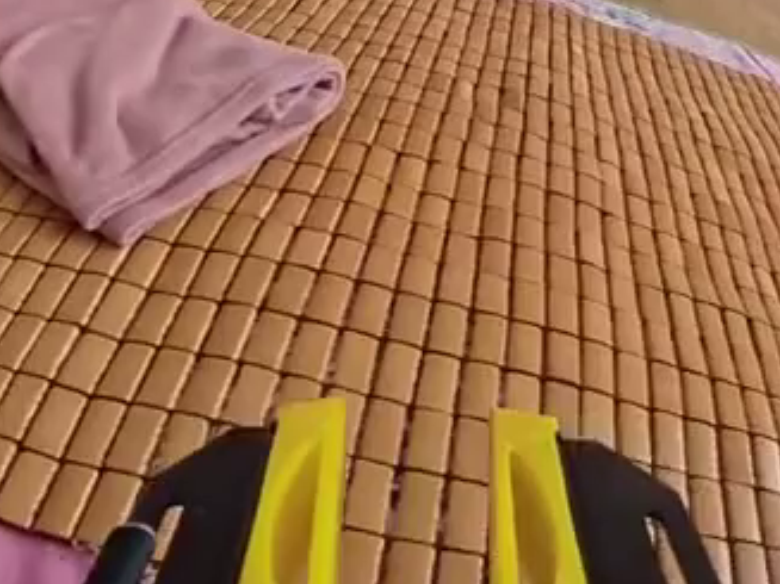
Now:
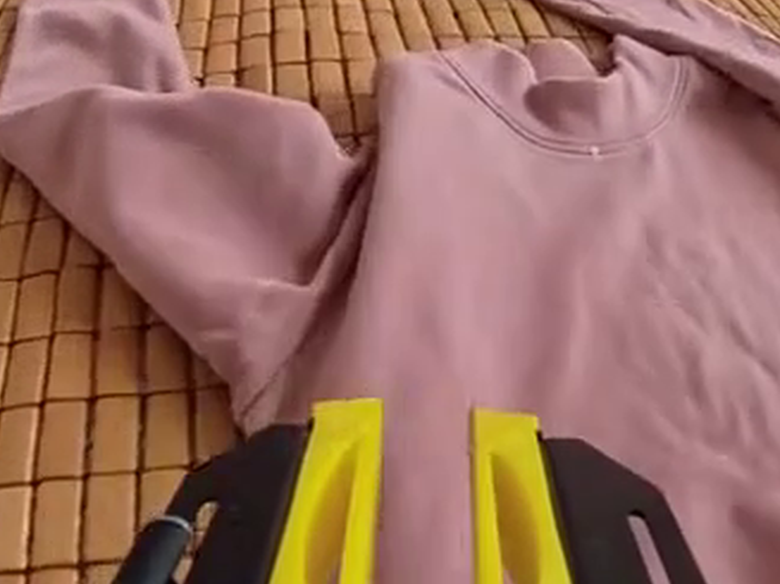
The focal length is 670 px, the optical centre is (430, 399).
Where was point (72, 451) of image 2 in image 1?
[358, 233]
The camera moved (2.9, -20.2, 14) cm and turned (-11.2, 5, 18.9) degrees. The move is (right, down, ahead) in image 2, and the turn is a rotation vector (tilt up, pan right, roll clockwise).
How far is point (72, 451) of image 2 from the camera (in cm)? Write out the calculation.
Same point in image 1: (358, 233)
Lens distortion: too large to triangulate
Depth by eye ≈ 29.5 cm
